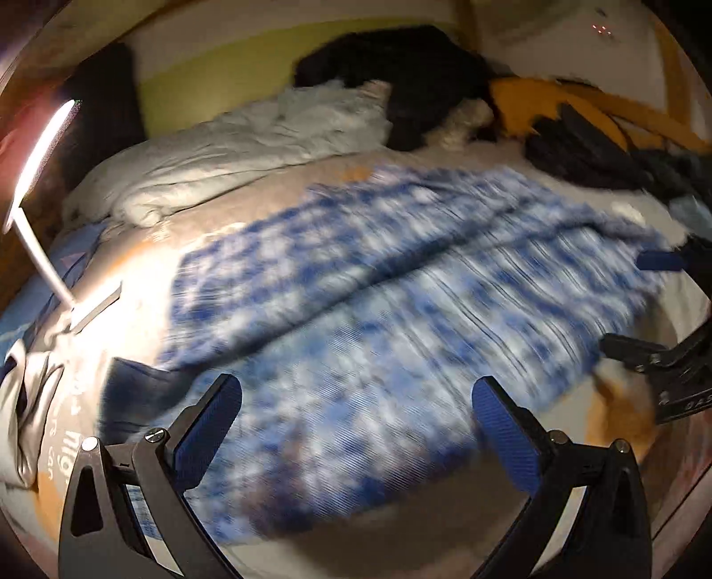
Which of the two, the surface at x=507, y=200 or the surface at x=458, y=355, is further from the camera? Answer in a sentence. Of the surface at x=507, y=200 and the surface at x=458, y=355, the more distant from the viewpoint is the surface at x=507, y=200.
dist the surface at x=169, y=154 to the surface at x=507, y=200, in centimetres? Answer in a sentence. A straight line from the surface at x=169, y=154 to the surface at x=507, y=200 would be 94 centimeters long.
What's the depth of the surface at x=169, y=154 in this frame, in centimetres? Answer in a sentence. The distance from the camera to the surface at x=169, y=154 is 64 centimeters.
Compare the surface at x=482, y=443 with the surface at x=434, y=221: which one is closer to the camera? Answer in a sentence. Of the surface at x=434, y=221 and the surface at x=482, y=443, the one nearer the lens is the surface at x=482, y=443.
